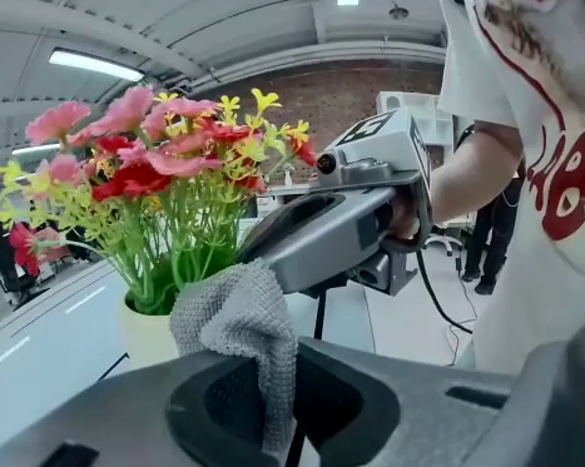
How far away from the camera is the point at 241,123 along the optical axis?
9.334 feet

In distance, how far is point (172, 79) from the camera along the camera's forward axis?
2.29m

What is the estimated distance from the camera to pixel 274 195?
268.2 cm

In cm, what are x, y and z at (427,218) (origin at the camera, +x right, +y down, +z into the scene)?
(9.7, -1.2, 12.3)

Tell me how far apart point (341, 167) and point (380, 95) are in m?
2.93

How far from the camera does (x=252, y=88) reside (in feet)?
8.60

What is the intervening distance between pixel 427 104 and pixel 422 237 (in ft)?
10.64

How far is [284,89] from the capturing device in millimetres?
2572

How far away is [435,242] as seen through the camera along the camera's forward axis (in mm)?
2344

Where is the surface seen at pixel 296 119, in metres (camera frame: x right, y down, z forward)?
(0.083, -1.762, 2.717)

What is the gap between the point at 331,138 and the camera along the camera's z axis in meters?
2.74

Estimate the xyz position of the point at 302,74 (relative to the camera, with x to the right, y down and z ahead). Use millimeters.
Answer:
(200, -2433, 2455)

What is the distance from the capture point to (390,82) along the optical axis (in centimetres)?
228.6

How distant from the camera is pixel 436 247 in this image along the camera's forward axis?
222.5 cm
